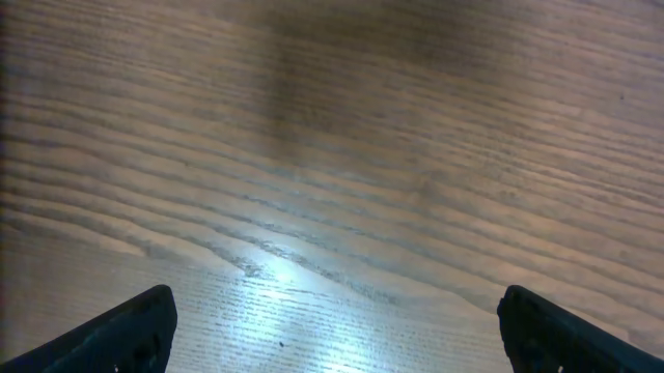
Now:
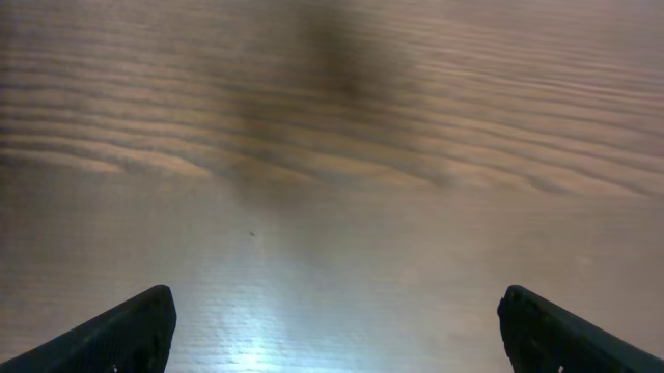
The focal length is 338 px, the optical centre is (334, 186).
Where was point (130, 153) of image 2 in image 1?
[153, 236]
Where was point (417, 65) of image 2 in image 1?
[522, 171]
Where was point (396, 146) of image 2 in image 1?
[469, 270]
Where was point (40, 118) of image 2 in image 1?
[57, 182]
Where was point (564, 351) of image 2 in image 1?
on the gripper
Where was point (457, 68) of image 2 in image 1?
[574, 181]
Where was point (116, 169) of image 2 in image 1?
[138, 252]
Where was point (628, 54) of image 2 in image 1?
out of view
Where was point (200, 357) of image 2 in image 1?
out of view
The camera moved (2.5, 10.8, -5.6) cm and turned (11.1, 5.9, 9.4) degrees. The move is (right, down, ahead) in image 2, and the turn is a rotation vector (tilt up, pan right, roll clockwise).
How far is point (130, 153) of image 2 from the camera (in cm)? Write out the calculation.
Same point in image 1: (153, 236)
Lens distortion: small
Without the rotation = (153, 236) rotated by (-11.1, -5.9, -9.4) degrees = (110, 348)
Disparity in y = 348 - 153 = 195 px
Pixels from centre = 348 - 186 = 162 px
Depth = (focal length * move down - pixels from centre * move ahead) / disparity = (338 * 10.8 - 162 * (-5.6)) / 195 = (3650.4 - (-907.2)) / 195 = 4557.6 / 195 = 23.4 cm
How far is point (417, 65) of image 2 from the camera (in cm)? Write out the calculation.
Same point in image 1: (522, 171)
Lens distortion: small
Without the rotation = (522, 171) rotated by (-11.1, -5.9, -9.4) degrees = (480, 209)
Disparity in y = 209 - 65 = 144 px
Pixels from centre = 209 - 186 = 23 px
Depth = (focal length * move down - pixels from centre * move ahead) / disparity = (338 * 10.8 - 23 * (-5.6)) / 144 = (3650.4 - (-128.8)) / 144 = 3779.2 / 144 = 26.2 cm
